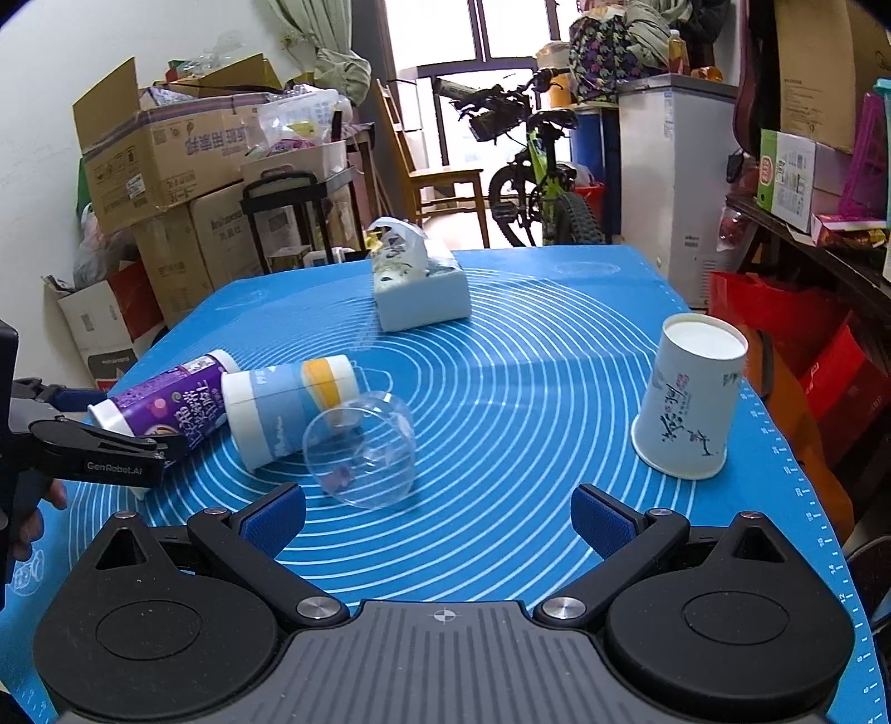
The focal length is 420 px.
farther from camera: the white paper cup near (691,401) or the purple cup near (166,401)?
the purple cup
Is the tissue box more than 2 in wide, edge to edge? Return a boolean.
true
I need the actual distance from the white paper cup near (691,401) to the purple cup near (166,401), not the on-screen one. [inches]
around 13.3 in
